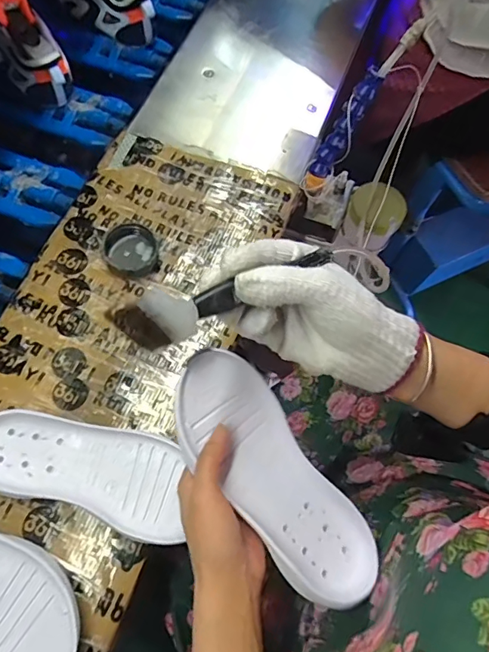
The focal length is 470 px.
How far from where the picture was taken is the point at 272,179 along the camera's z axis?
0.593 meters

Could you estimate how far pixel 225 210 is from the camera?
0.570m

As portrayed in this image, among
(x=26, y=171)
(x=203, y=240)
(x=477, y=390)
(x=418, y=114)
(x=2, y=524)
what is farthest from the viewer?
(x=418, y=114)

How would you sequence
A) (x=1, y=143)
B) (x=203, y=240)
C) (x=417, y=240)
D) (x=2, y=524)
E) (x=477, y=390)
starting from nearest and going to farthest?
(x=477, y=390)
(x=2, y=524)
(x=203, y=240)
(x=1, y=143)
(x=417, y=240)

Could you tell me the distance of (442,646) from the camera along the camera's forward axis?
0.215 meters

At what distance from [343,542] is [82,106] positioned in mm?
635

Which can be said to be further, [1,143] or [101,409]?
[1,143]

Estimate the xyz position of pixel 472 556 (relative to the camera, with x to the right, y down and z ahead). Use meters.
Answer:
(0.119, 0.121, 0.246)

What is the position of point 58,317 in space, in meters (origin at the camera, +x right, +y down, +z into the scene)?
(-0.199, -0.009, 0.501)

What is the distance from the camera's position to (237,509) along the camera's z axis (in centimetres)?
36.2

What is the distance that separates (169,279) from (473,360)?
1.046 ft

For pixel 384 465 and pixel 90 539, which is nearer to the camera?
pixel 90 539

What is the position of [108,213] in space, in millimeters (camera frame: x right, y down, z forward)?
(-161, -133, 557)

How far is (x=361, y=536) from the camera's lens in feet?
1.238

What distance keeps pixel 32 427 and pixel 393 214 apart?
505mm

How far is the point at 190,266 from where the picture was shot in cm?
53.9

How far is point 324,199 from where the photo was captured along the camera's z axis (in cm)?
66.7

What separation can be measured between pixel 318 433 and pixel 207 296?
0.419 meters

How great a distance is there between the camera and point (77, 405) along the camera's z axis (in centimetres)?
47.1

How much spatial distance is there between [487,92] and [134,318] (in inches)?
31.76

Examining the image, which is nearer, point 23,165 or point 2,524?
point 2,524

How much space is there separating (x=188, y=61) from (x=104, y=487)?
1.854 feet

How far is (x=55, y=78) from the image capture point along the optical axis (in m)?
0.594
